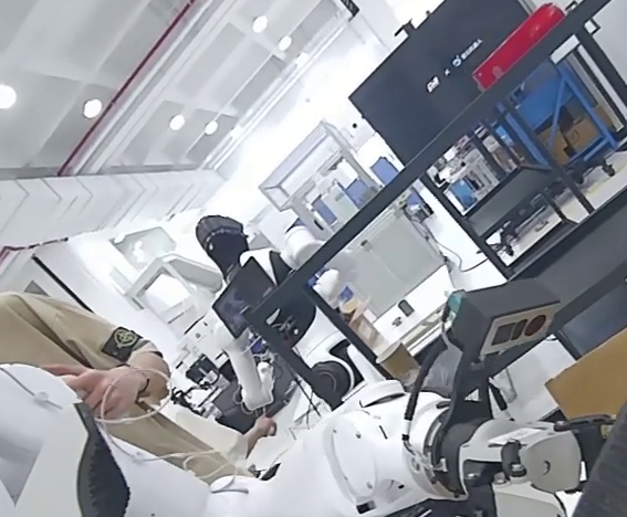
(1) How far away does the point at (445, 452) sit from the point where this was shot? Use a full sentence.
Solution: The point at (445, 452) is at a depth of 0.360 metres.
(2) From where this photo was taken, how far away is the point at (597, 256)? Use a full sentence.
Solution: The depth at the point at (597, 256) is 0.847 metres.
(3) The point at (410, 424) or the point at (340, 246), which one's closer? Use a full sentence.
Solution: Comparing the point at (340, 246) with the point at (410, 424), the nearer to the camera is the point at (410, 424).
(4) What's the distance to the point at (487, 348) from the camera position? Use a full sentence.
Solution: The depth at the point at (487, 348) is 0.338 metres.
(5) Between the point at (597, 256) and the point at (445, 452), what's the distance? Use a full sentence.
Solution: The point at (445, 452) lies at a distance from the point at (597, 256) of about 0.632 metres.
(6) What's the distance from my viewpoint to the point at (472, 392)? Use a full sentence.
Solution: The distance from the camera to the point at (472, 392) is 0.374 metres.
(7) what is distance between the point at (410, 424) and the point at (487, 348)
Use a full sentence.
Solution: The actual distance between the point at (410, 424) and the point at (487, 348) is close to 0.102 metres.
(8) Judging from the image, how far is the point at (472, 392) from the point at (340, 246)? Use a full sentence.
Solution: The vector from the point at (472, 392) to the point at (340, 246) has a length of 0.504 metres.
